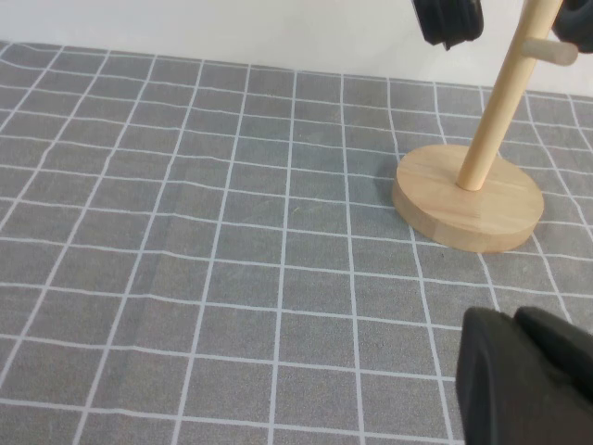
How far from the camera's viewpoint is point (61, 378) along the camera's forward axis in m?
0.327

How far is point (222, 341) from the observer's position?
355 millimetres

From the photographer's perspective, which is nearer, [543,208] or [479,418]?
[479,418]

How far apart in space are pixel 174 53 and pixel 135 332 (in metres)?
0.355

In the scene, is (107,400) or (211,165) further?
(211,165)

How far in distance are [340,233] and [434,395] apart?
14.5 centimetres

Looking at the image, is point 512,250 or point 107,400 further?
point 512,250

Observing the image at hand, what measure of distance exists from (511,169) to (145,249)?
0.312 metres

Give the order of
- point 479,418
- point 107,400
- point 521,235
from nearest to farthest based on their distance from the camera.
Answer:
point 479,418 < point 107,400 < point 521,235

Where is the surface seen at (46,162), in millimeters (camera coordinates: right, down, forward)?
(-199, -55, 463)

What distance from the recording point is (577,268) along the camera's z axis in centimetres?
43.6

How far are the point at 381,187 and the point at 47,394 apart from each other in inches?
11.84

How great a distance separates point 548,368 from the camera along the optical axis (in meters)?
0.087

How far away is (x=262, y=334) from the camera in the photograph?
362 mm

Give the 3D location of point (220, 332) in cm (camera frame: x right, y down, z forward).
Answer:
(-4.5, 6.6, 36.0)

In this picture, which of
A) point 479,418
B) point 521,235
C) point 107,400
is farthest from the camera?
point 521,235

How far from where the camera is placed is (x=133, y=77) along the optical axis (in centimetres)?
57.2

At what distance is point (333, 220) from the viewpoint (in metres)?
0.449

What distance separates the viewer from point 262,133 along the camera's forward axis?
524 mm

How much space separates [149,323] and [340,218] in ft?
0.567

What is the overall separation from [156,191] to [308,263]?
0.459 feet

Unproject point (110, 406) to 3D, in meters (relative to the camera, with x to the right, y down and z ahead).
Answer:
(-0.101, 0.099, 0.317)

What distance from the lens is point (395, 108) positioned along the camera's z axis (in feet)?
1.886
